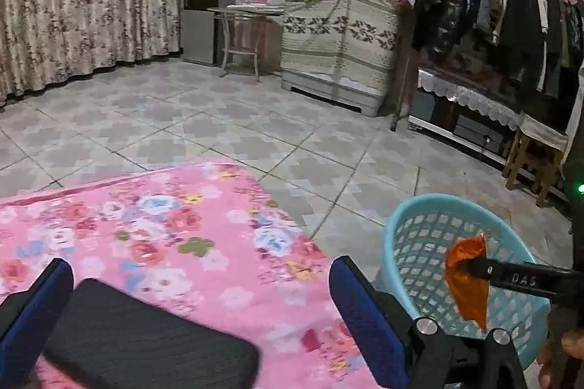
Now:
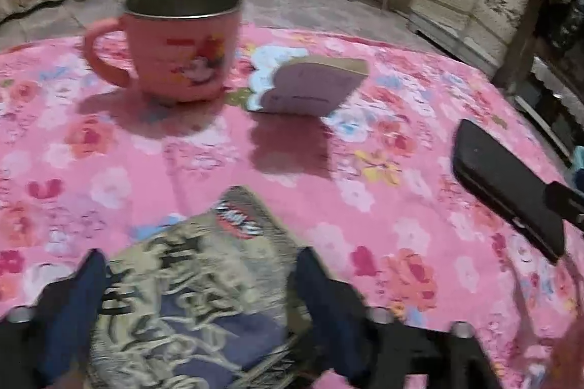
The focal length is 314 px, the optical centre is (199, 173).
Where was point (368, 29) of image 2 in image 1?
[236, 103]
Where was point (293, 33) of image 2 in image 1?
out of view
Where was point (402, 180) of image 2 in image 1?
out of view
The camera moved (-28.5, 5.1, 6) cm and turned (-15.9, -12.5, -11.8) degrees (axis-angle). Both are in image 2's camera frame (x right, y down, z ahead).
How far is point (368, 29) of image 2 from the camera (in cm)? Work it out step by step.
In image 1: (236, 103)
Lens distortion: too large to triangulate
Estimated depth ≈ 154.7 cm
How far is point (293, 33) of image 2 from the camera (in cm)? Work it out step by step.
In image 1: out of view, so can't triangulate
Estimated depth ≈ 29.2 cm
